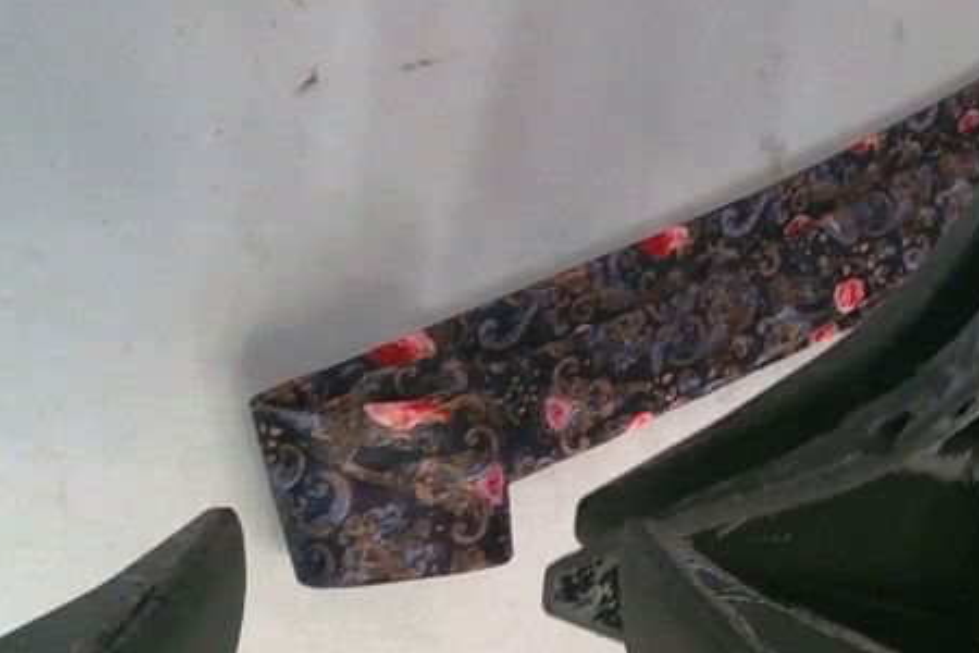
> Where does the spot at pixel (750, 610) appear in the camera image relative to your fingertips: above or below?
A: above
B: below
B
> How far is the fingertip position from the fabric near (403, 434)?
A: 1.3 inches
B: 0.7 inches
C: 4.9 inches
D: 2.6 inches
D
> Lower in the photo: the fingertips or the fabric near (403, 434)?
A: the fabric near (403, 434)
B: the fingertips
B
